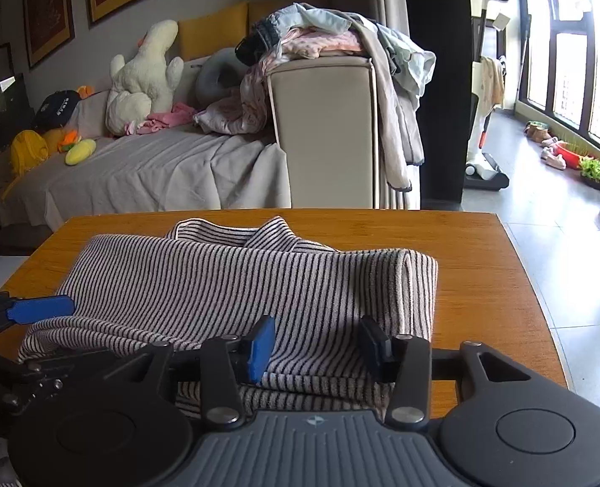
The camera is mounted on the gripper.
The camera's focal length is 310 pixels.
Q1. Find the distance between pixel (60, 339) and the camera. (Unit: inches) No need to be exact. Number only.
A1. 6

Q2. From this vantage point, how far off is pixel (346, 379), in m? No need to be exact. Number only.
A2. 0.12

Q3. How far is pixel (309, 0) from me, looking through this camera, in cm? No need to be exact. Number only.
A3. 111

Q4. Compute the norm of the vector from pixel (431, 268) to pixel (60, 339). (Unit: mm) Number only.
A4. 232

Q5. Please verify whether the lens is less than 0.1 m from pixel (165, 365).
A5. Yes

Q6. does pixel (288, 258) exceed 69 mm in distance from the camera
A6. Yes

